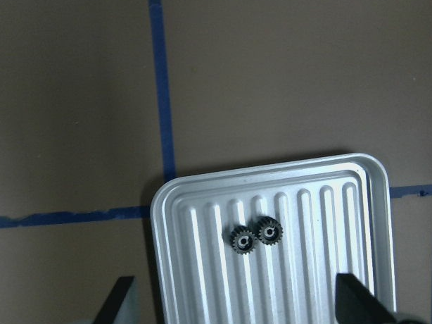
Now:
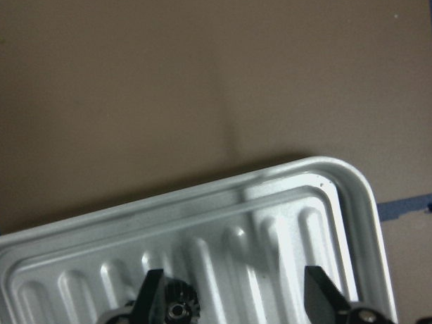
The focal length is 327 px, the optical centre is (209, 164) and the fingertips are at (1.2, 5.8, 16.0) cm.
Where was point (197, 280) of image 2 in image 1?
[280, 217]
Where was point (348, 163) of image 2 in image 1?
[376, 160]
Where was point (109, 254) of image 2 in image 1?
[232, 196]
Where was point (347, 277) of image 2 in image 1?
[366, 227]
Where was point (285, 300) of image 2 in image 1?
[328, 235]
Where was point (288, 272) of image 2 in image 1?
[332, 219]
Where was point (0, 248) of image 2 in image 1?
[177, 185]
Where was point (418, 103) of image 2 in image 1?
[421, 131]
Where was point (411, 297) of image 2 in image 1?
[403, 247]
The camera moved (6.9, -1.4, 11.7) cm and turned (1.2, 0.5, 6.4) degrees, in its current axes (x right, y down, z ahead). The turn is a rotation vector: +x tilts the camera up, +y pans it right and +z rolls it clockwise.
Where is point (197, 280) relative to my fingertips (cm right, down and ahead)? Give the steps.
Same point in image 1: (280, 217)
Lens distortion: small
Without the rotation = (280, 217) rotated by (-1.2, -0.5, -6.4) degrees = (283, 216)
Parallax in x = 283 - 197 = 86 px
Pixels from centre = 283 - 209 = 74 px
Depth = (focal length × move right - pixels from centre × move ahead) / parallax = (327 × 6.9 - 74 × 11.7) / 86 = (2256.3 - 865.8) / 86 = 1390.5 / 86 = 16.2 cm
Right of the camera = (x - centre x) × depth / focal length = (197 - 209) × 16.2 / 327 = -0.6 cm
Down from the camera = (y - centre y) × depth / focal length = (280 - 164) × 16.2 / 327 = 5.7 cm
Offset = (right, down, depth) - fingertips = (-0.6, 5.7, 16.2) - (1.2, 5.8, 16.0) = (-1.8, -0.1, 0.2) cm
Is that point where the fingertips would close? yes
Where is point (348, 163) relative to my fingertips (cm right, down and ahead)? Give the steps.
Same point in image 1: (376, 160)
Lens distortion: small
Without the rotation = (376, 160) rotated by (-1.2, -0.5, -6.4) degrees = (371, 148)
Parallax in x = 371 - 348 = 23 px
Pixels from centre = 371 - 209 = 162 px
Depth = (focal length × move right - pixels from centre × move ahead) / parallax = (327 × 6.9 - 162 × 11.7) / 23 = (2256.3 - 1895.4) / 23 = 360.9 / 23 = 15.7 cm
Right of the camera = (x - centre x) × depth / focal length = (348 - 209) × 15.7 / 327 = 6.7 cm
Down from the camera = (y - centre y) × depth / focal length = (163 - 164) × 15.7 / 327 = 0.0 cm
Offset = (right, down, depth) - fingertips = (6.7, 0.0, 15.7) - (1.2, 5.8, 16.0) = (5.5, -5.8, -0.3) cm
Is that point where the fingertips would close? no
